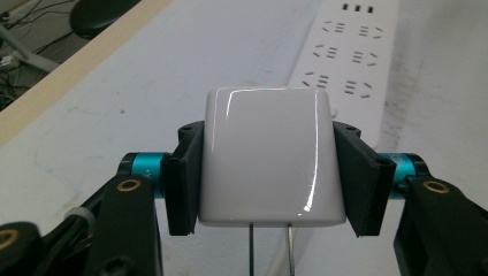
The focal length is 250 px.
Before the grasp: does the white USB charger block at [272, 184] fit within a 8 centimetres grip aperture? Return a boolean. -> true
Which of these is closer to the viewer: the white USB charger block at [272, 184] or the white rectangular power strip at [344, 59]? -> the white USB charger block
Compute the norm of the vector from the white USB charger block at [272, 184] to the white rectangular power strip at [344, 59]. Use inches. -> about 8.5 inches
